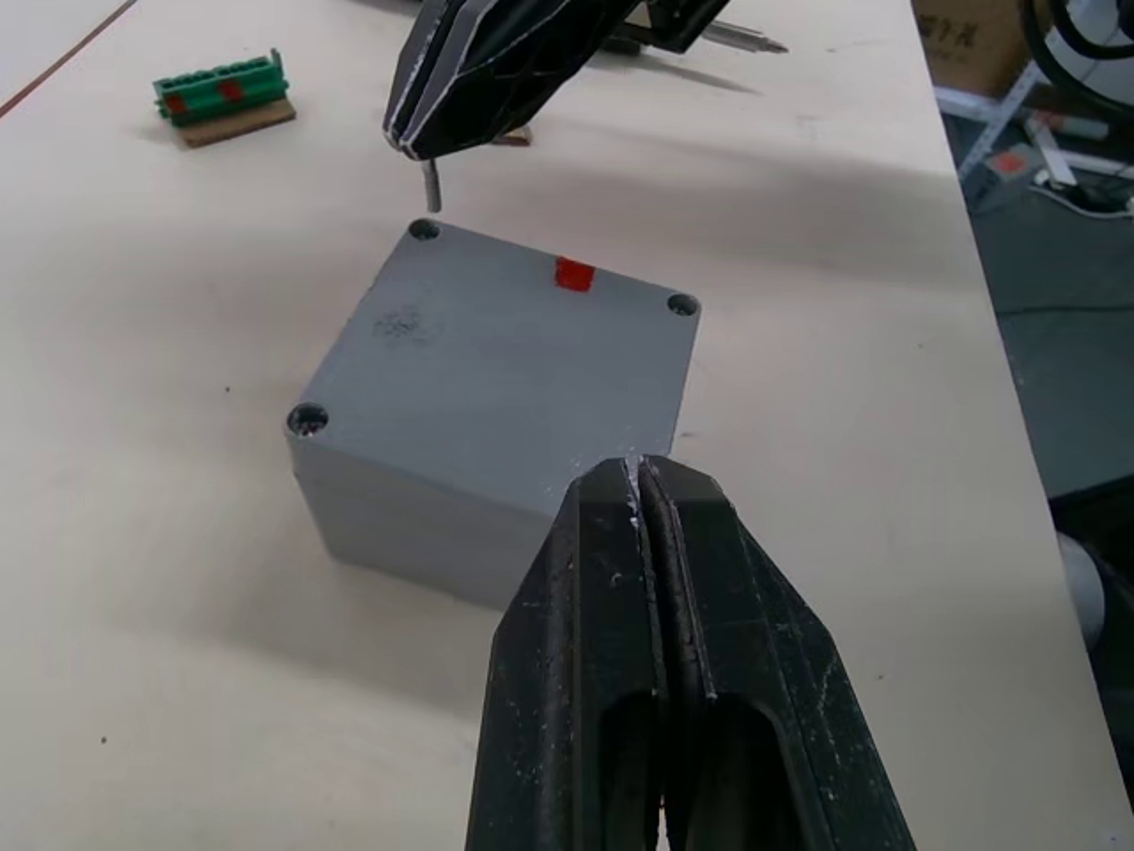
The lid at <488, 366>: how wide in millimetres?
The lid at <488, 366> measures 73 mm across.

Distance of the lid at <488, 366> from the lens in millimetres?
The lid at <488, 366> lies at roughly 150 mm from the camera.

